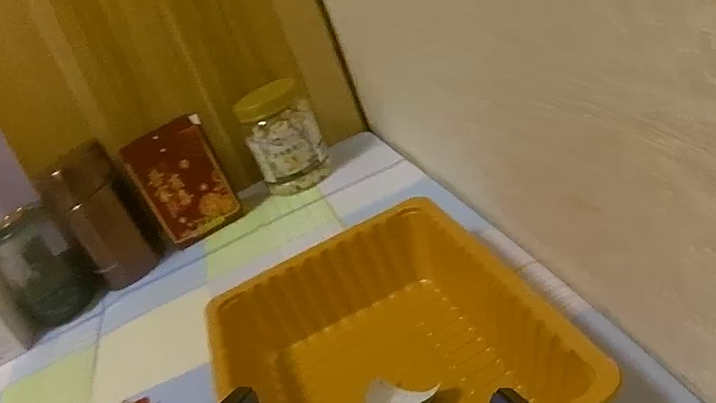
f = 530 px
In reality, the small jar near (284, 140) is 0.095 meters wide.
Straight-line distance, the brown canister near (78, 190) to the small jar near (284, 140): 0.282 meters.
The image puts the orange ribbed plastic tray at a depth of 0.455 meters.
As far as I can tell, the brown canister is 0.601 meters from the camera.
